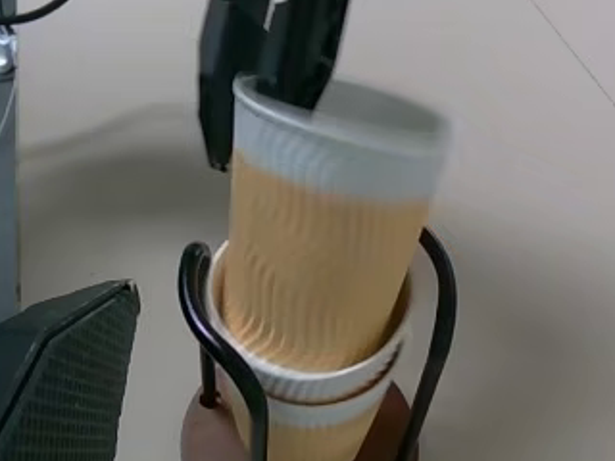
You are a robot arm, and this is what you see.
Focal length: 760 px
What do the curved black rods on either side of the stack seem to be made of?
Metal wire
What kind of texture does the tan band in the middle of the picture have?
Ripples or ridges
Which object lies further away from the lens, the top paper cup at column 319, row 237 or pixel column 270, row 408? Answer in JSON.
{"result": "pixel column 270, row 408"}
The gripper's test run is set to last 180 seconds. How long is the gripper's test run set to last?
The test run is set to last 180 seconds.
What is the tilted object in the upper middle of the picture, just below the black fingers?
A disposable cup
